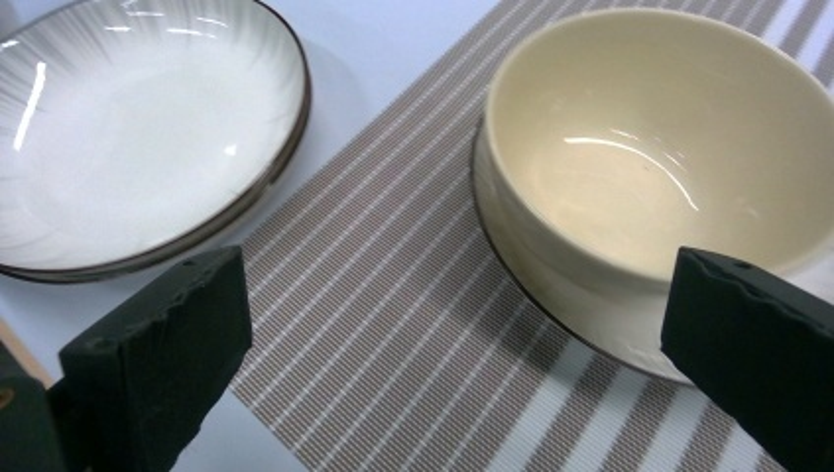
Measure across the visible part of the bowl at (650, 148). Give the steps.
Actual size ≈ 13.0 cm
Opposite edges: (521, 287), (776, 50)
Size in pixels = √((776 - 521)² + (287 - 50)²) = 348 px
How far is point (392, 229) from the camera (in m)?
0.214
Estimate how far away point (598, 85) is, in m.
0.197
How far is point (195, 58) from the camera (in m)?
0.253
